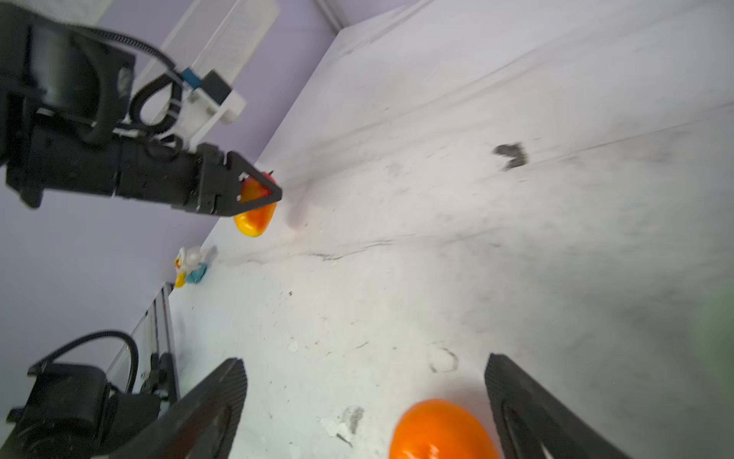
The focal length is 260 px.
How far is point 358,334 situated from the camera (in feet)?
0.786

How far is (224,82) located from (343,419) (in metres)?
0.340

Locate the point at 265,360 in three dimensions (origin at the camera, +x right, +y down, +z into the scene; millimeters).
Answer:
(-111, 149, 296)

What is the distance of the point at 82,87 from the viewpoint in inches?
7.37

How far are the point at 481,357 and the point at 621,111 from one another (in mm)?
201

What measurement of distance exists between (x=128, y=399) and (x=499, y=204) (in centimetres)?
47.4

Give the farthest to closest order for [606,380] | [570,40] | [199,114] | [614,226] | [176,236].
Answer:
[176,236]
[199,114]
[570,40]
[614,226]
[606,380]

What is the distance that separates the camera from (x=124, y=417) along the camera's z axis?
0.309 m

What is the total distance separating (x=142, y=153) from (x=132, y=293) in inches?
19.57

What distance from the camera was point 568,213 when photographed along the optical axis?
0.184 m

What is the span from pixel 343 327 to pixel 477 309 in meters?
0.127

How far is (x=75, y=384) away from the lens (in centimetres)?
28.2

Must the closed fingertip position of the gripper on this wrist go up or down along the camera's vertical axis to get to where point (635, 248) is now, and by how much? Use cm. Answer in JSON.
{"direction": "up", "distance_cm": 3.5}

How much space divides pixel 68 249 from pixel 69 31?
0.501m

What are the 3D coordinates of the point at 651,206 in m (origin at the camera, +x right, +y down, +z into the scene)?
(0.180, -0.009, 0.159)

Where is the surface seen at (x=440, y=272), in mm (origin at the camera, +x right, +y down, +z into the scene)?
(67, 40, 219)

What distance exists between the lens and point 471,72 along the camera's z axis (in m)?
0.305

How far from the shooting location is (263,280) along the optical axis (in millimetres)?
369

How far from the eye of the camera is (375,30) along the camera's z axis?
524 mm

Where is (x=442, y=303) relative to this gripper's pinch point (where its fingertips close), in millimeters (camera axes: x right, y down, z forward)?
(66, 11, 112)

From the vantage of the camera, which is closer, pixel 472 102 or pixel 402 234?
pixel 402 234

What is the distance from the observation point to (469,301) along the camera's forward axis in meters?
0.196

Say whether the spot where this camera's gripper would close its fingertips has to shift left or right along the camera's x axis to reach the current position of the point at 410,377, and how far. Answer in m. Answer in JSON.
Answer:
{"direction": "right", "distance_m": 0.038}

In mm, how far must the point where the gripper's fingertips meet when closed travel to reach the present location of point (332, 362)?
168

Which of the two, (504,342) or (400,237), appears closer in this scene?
(504,342)

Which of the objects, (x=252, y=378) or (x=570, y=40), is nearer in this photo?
(x=570, y=40)

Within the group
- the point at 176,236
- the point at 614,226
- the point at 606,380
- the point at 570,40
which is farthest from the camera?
the point at 176,236
